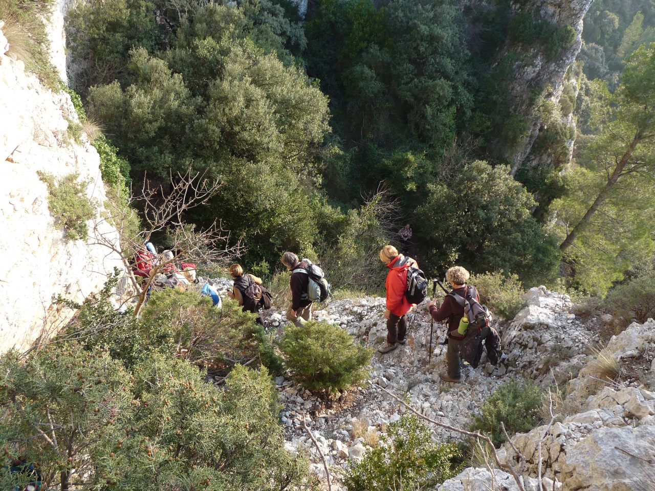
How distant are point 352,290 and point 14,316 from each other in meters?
7.42

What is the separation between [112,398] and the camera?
274cm

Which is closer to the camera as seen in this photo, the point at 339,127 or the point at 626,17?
the point at 339,127

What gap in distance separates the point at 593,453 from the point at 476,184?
1238 cm

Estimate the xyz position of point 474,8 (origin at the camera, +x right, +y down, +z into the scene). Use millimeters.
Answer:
(7246, -11723, 19297)

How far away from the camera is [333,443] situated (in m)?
4.12

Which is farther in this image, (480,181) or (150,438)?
(480,181)

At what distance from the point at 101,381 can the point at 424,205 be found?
13466mm

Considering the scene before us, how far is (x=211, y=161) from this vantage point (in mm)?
10180

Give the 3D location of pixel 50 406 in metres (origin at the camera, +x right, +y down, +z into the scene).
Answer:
(-1.92, 1.11, 2.70)

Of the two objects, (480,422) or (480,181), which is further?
(480,181)

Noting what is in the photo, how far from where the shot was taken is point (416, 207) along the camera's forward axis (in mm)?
16141

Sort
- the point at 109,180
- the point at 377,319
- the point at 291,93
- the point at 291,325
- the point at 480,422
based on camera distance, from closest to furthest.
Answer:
the point at 480,422 < the point at 291,325 < the point at 377,319 < the point at 109,180 < the point at 291,93

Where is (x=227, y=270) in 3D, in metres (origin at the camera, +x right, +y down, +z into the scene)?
(-1.94, 0.48, 7.55)

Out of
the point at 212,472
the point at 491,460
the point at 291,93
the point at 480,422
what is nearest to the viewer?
the point at 212,472

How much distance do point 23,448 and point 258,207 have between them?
835 centimetres

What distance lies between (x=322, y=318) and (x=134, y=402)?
4.19m

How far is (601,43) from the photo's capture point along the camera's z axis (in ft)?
115

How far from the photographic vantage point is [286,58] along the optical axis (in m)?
14.4

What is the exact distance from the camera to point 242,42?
12305 mm

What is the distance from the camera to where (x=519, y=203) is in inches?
548

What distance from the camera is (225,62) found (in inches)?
449

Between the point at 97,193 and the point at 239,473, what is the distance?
20.0 ft
